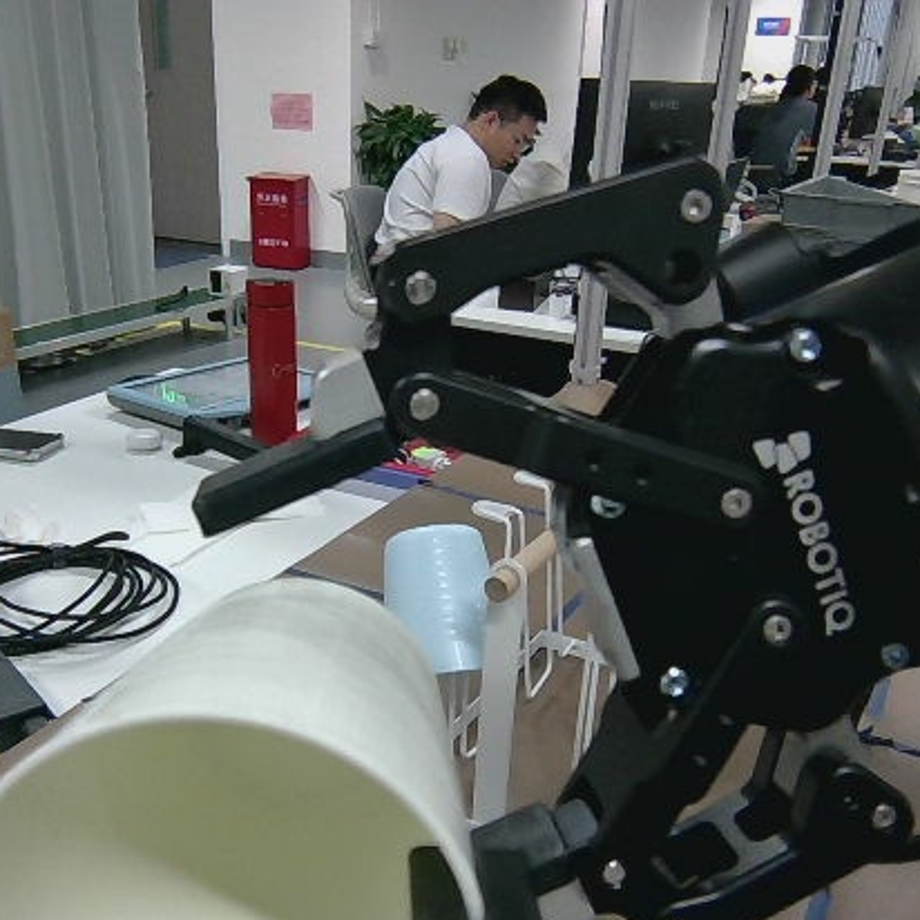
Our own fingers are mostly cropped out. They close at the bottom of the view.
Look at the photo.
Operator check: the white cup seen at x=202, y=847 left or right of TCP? Left.
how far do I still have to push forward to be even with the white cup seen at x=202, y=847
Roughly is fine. About 3 centimetres.
